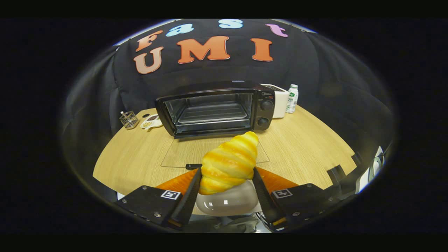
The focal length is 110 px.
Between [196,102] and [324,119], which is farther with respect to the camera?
[324,119]

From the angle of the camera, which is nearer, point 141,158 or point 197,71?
point 141,158

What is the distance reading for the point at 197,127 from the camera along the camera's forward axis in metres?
0.407

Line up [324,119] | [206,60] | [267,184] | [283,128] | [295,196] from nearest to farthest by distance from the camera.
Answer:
[295,196] < [267,184] < [283,128] < [206,60] < [324,119]

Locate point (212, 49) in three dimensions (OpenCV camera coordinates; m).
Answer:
(-0.109, -0.712, 0.657)

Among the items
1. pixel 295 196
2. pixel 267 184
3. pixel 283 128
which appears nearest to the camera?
pixel 295 196

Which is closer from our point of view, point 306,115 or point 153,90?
point 306,115

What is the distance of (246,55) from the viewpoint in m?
0.699

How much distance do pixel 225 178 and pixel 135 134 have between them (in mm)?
622

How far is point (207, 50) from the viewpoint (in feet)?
2.165

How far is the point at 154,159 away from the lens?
33.1 cm

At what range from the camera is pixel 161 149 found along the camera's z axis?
37.3 centimetres

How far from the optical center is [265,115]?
0.357 meters

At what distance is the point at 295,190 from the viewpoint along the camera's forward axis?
0.069 metres

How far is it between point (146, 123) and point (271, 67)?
1.042 meters

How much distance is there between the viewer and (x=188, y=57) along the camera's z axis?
690mm

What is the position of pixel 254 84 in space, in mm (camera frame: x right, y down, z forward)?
(104, -199, 389)

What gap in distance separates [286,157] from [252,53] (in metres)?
0.877

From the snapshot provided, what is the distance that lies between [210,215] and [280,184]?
0.184m

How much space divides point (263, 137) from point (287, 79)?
0.814 m

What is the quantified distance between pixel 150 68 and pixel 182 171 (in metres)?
1.047

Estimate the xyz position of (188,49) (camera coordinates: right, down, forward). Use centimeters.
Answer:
(-30.1, -73.5, 63.0)

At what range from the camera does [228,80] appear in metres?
0.854
